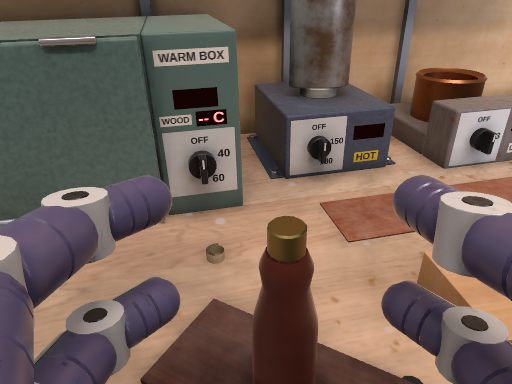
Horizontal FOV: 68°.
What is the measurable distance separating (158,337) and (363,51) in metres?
0.645

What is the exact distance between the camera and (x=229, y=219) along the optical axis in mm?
482

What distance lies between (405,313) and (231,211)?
331 mm

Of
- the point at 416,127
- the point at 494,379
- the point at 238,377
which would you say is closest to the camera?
the point at 494,379

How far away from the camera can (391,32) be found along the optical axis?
73.2 cm

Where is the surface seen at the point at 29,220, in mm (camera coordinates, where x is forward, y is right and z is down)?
(131, -78, 10)

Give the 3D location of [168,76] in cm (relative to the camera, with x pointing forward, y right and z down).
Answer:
(41.1, -9.5, -12.5)

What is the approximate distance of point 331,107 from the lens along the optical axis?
22.01 inches

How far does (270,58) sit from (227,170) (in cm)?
32.2

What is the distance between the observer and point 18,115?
38.0cm

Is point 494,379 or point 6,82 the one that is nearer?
point 494,379

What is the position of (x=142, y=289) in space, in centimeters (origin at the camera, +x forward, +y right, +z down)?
(19.8, -5.9, 5.1)

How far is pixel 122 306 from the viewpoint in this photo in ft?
0.602

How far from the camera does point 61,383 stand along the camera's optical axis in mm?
141

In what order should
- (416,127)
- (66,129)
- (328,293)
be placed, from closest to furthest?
1. (328,293)
2. (66,129)
3. (416,127)

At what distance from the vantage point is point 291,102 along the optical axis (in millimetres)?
587

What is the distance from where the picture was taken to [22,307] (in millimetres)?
97

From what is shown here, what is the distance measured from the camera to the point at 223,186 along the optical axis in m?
0.488

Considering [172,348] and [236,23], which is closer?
[172,348]

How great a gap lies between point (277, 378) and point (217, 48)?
32.6 centimetres

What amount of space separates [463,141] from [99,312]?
573mm

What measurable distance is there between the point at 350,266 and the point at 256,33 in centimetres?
46.9
